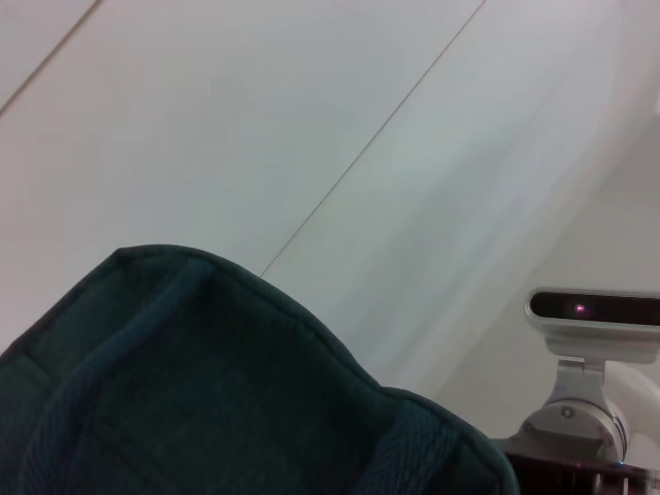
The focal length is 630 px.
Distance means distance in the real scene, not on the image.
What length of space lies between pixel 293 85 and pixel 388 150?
0.717 feet

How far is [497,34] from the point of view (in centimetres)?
79.7

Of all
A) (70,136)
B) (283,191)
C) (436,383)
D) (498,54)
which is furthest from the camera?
(436,383)

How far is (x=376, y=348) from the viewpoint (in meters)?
1.15

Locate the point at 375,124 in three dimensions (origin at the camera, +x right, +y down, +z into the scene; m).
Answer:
(0.060, -0.145, 0.722)

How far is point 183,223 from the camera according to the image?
1.936ft

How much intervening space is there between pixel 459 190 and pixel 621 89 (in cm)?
52.9

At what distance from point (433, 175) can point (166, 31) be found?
0.52m

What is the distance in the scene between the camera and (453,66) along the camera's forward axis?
0.77 metres

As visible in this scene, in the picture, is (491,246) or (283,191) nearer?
(283,191)

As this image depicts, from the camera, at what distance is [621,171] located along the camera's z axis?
164.1cm

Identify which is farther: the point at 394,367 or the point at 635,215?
the point at 635,215

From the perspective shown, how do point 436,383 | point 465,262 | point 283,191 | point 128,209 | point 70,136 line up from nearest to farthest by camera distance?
point 70,136 < point 128,209 < point 283,191 < point 465,262 < point 436,383

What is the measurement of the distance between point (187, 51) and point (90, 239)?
17.4cm

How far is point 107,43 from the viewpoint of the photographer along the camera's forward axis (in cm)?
43.3

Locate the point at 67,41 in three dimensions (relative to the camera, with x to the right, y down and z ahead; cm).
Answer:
(-16.7, -13.6, 41.4)

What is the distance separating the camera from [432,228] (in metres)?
1.01

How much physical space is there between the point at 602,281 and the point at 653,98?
45.2 centimetres

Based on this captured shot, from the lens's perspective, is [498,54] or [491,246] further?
[491,246]

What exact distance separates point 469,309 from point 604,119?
0.49 m

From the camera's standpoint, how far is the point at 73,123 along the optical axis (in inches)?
17.74

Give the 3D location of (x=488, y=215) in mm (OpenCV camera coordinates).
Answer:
(303, -65, 1160)

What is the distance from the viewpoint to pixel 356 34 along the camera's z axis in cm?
60.9
